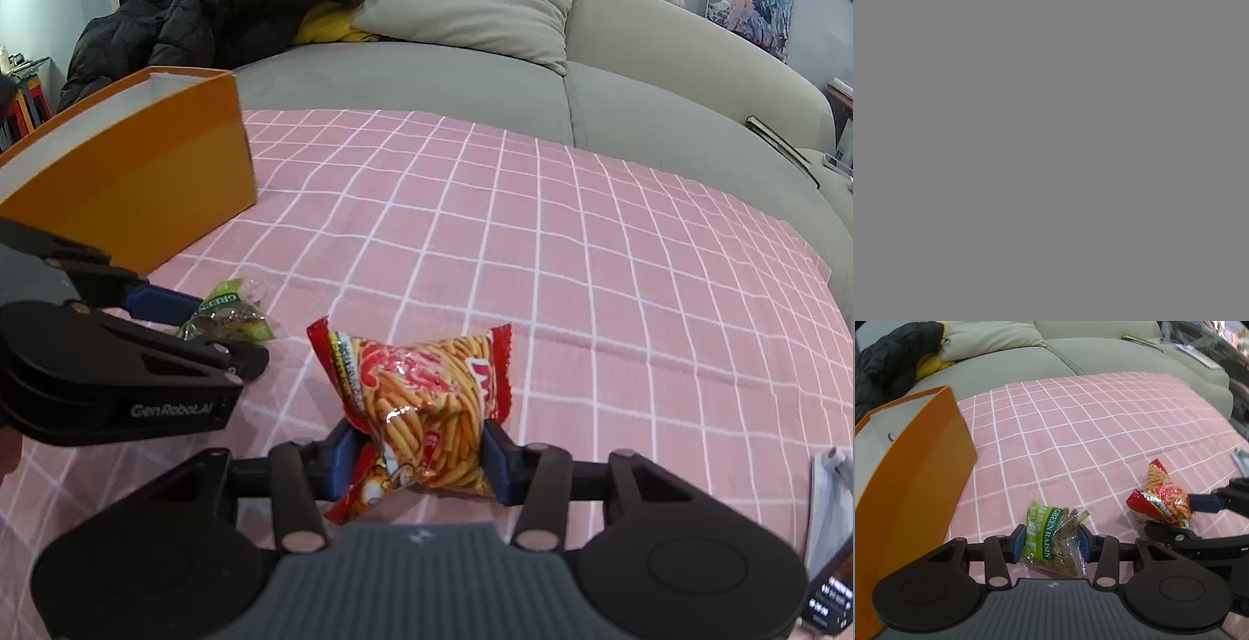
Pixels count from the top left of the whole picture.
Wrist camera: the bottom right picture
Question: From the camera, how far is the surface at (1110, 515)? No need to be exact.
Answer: About 188 millimetres.

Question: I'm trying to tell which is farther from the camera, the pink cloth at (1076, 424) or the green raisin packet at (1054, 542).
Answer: The pink cloth.

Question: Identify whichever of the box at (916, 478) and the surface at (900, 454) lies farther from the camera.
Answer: The box at (916, 478).

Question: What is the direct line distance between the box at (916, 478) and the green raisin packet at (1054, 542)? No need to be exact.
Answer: About 133 millimetres.

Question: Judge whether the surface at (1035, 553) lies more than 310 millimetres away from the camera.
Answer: Nope.

